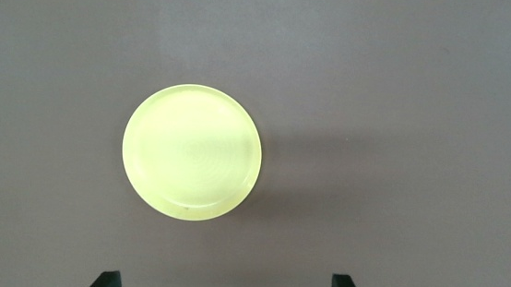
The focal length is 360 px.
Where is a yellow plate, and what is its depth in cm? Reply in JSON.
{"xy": [192, 152], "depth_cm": 49.3}
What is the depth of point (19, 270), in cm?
53.7
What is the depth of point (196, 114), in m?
0.48
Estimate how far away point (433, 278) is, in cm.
52.4
